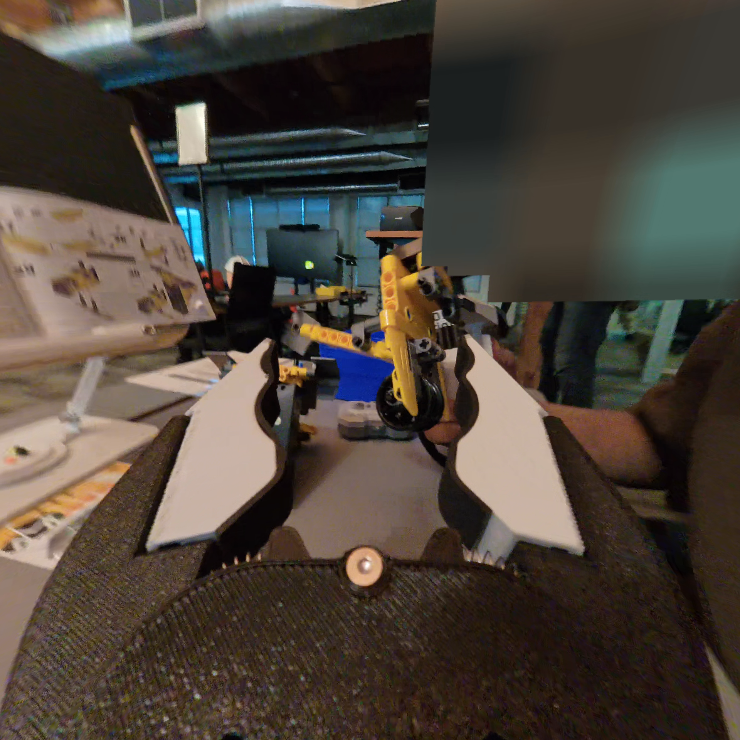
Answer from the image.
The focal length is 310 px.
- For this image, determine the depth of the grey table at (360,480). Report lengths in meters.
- It's about 0.326 meters away.
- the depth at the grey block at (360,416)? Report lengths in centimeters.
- It's about 40.0 centimeters away.
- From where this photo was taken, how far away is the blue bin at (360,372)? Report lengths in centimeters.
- Approximately 50.4 centimeters.
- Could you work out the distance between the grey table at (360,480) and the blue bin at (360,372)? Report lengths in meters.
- About 0.211 meters.
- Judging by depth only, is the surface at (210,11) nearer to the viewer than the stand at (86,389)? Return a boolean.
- false
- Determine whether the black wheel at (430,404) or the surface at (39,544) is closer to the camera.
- The black wheel at (430,404) is closest.
